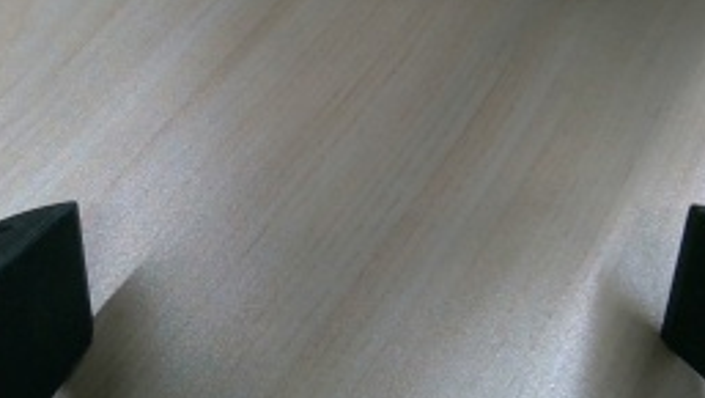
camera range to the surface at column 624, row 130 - 5 inches
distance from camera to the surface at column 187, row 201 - 4 inches
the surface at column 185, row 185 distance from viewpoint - 4 inches
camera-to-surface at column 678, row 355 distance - 4 inches
